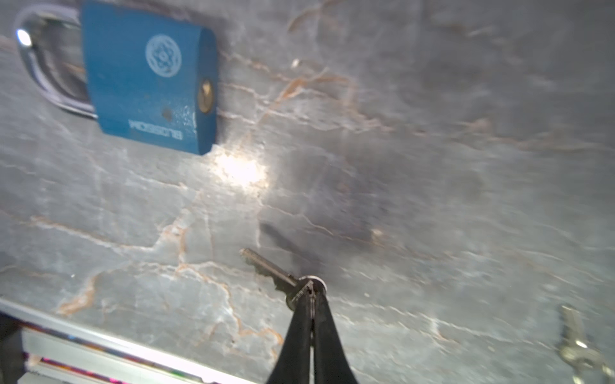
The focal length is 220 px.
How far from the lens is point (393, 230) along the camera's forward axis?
9.5 cm

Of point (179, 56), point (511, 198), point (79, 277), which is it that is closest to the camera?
point (179, 56)

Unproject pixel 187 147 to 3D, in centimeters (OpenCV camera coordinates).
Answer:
(-4.2, -1.2, 7.4)

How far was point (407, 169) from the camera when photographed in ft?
0.28

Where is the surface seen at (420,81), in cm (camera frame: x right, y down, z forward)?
(3.8, -3.3, 7.5)

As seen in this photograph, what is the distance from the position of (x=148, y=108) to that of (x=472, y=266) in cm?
14.2

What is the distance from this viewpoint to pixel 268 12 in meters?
0.07

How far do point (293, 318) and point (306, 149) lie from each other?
5.8 cm

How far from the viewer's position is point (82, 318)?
125 mm

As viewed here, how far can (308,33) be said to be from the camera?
71 millimetres

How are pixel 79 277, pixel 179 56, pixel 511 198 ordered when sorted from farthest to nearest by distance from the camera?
pixel 79 277 → pixel 511 198 → pixel 179 56

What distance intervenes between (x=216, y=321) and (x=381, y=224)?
102 millimetres

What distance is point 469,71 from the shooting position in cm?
7.3

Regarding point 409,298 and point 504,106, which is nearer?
point 504,106

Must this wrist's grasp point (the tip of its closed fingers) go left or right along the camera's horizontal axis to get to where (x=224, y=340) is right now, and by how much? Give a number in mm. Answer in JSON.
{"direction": "left", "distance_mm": 49}

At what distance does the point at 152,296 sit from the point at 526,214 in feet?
0.60

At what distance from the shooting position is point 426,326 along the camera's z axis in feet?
0.37

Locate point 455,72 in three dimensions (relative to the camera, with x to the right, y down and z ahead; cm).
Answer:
(4.9, -3.6, 7.3)

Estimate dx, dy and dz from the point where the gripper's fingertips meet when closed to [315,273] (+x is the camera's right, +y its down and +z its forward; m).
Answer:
(0.004, -0.010, 0.010)

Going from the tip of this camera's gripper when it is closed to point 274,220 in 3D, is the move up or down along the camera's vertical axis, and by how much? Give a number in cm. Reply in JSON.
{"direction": "up", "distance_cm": 3.5}

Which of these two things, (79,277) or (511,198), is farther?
(79,277)

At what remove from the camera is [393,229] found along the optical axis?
0.310 ft

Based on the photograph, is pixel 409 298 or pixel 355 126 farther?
pixel 409 298

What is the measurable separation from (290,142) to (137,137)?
5.3cm

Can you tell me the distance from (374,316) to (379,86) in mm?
103

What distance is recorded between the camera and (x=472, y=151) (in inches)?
3.21

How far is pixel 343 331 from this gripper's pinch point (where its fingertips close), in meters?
0.04
